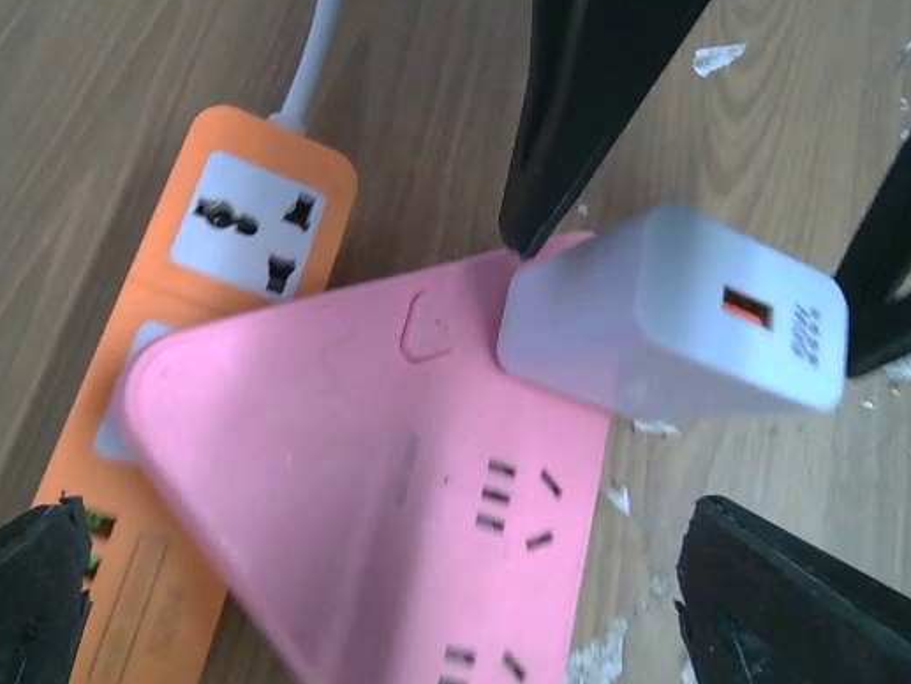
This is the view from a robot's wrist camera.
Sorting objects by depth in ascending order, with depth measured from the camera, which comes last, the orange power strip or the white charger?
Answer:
The orange power strip.
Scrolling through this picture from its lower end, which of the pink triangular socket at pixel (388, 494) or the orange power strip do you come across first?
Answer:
The pink triangular socket.
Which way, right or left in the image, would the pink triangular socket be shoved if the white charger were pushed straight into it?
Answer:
Left.
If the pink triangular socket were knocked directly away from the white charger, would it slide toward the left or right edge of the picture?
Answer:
Left.
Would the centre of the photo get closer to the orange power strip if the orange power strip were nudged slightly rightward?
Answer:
Yes.
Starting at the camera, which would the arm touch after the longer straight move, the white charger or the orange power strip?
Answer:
The orange power strip.
